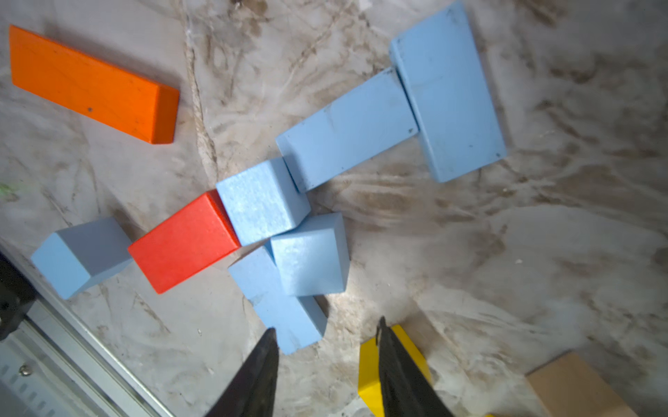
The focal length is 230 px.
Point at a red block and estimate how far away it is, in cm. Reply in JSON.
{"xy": [180, 242], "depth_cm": 11.5}
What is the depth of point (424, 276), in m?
0.129
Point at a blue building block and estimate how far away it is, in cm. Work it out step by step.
Position in the image: (259, 202)
Opposite edges: (229, 217), (296, 187)
Size in the image = sqrt((296 - 229)**2 + (217 - 187)**2) = 73 px
Physical size ~ 3.3 cm
Distance from the camera = focal length * physical size / size in the image = 230 * 3.3 / 73 = 10.4 cm
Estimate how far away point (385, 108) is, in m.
0.100
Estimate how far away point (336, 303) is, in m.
0.142
